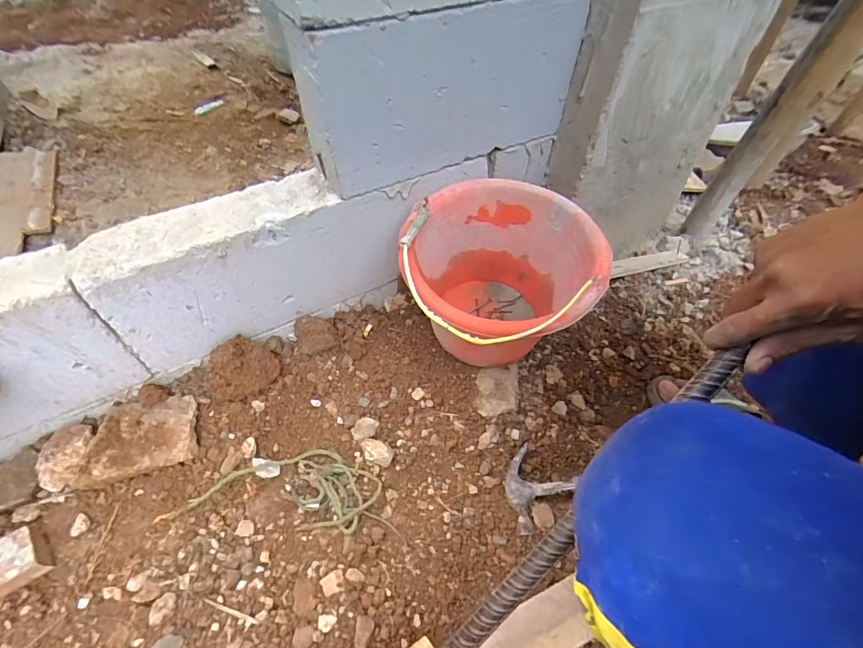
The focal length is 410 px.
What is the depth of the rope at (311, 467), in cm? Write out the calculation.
Opposite edges: (155, 517), (396, 530)
True size ≈ 32.5 cm
Apparent size = sqrt((396 - 155)^2 + (530 - 517)^2) = 241 px
Depth = focal length * true size / apparent size = 410 * 32.5 / 241 = 55.3 cm
